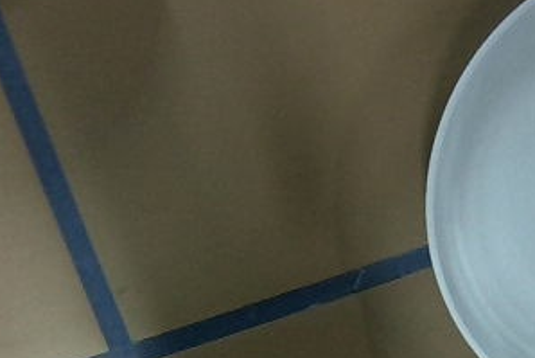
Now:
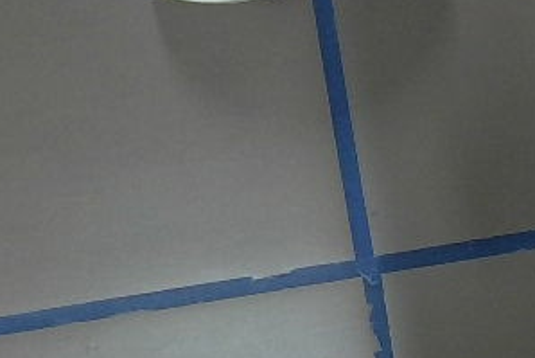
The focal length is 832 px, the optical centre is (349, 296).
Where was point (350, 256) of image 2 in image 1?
[102, 348]
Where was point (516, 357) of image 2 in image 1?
out of view
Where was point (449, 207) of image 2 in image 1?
[216, 269]
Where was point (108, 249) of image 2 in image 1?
out of view
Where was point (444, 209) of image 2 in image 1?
[209, 272]
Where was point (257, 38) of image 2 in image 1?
out of view
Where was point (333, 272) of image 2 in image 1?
out of view
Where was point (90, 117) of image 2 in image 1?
out of view
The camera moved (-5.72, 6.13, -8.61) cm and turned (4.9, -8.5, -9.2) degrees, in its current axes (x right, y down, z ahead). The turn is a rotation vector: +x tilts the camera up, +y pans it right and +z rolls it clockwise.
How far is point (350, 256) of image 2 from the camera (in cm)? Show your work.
Match in image 1: (102, 348)
Lens distortion: small
With the camera's turn undone = (102, 348) rotated by (-4.9, 8.5, 9.2) degrees = (219, 387)
Disparity in x = 219 - 350 = -131 px
Pixels from centre = 219 - 349 = -130 px
Depth = (focal length * move right - pixels from centre * move ahead) / disparity = (832 * (-5.72) - (-130) * (-8.61)) / (-131) = (-4759.04 - 1119.3) / (-131) = -5878.34 / (-131) = 44.9 cm
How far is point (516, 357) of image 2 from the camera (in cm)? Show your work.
Match in image 1: out of view, so can't triangulate
Estimated depth: about 45.3 cm
